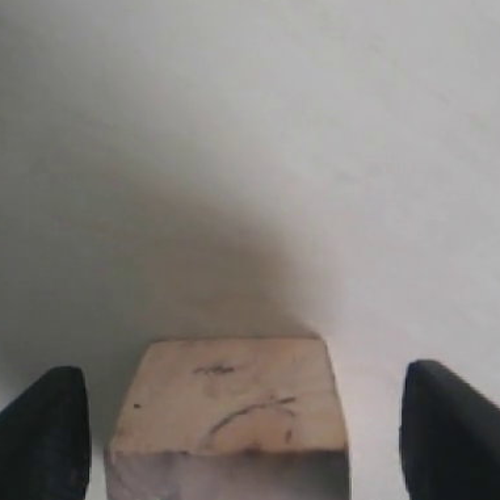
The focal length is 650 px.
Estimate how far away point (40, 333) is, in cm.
14.3
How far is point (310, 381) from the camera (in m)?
0.122
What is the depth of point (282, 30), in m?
0.124
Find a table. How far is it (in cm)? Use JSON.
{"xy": [410, 139], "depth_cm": 12.8}
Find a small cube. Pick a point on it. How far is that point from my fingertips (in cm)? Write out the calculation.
Where the fingertips would meet: at (244, 414), depth ≈ 12.0 cm
Small cube: at (229, 435), depth ≈ 10.6 cm
Ahead = object depth - fingertip depth = 10.6 - 12.0 = -1.4 cm
Right of the fingertips ≈ -0.3 cm
Down from the fingertips ≈ 0.0 cm
Distance = √(ahead² + right² + down²) = √((-1.4)² + (-0.3)² + 0.0²) = 1.4 cm
